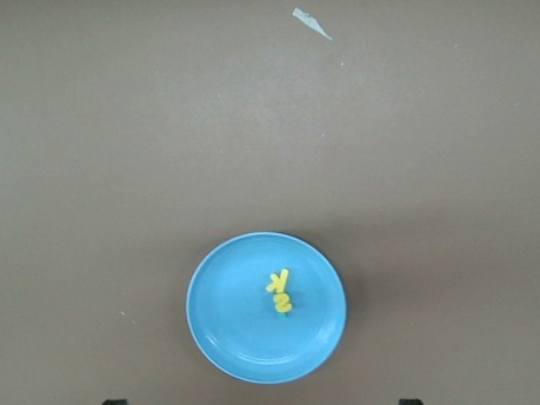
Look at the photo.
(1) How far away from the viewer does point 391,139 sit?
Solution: Its depth is about 55.3 cm.
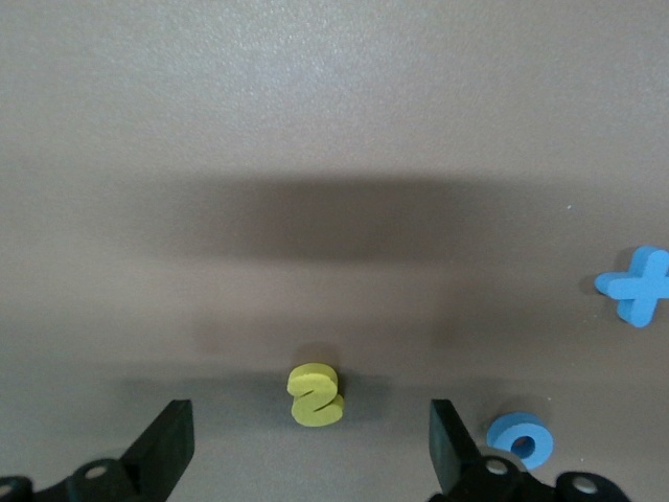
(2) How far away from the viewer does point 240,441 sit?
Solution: Its depth is about 17.0 cm.
